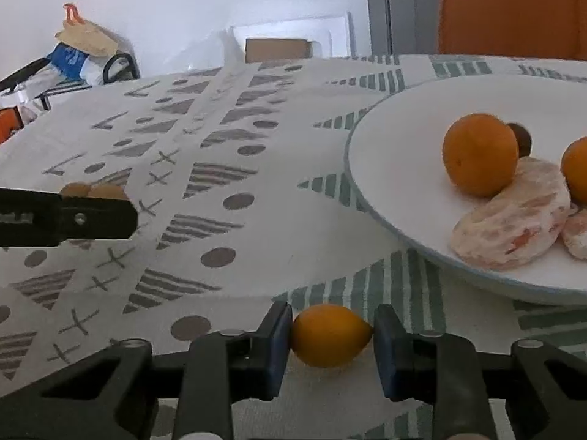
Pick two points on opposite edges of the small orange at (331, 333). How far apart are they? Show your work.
True size ≈ 2.0 cm
Edges: (331, 303), (331, 368)
Size in pixels = 368 - 303 = 65 px
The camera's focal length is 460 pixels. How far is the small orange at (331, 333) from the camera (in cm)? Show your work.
Distance = focal length × true size / size in pixels = 460 × 2.0 / 65 = 14.2 cm
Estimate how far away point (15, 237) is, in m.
0.12
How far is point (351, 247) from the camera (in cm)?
22.4
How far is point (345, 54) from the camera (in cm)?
165.5
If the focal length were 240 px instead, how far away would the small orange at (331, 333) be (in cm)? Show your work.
Distance = focal length × true size / size in pixels = 240 × 2.0 / 65 = 7.4 cm
